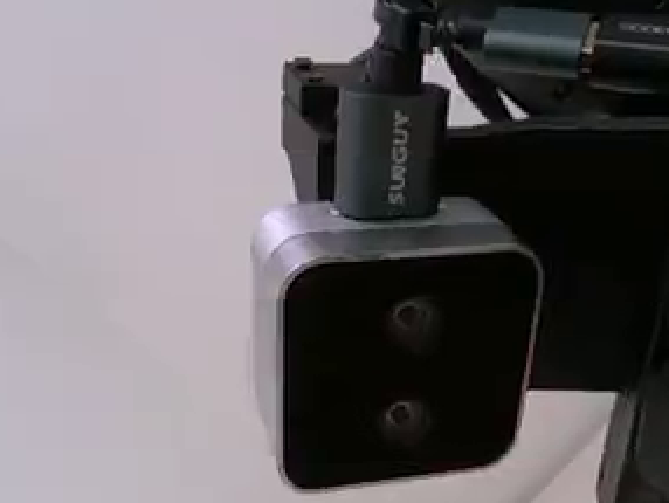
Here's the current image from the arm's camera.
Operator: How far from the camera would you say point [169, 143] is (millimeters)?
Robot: Around 877 millimeters.
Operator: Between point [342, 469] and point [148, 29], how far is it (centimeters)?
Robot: The distance is about 76.6 centimeters.
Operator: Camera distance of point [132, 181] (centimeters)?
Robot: Looks like 88.5 centimeters.
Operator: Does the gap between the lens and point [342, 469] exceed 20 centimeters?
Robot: No.
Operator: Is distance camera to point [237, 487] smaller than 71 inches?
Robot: Yes.
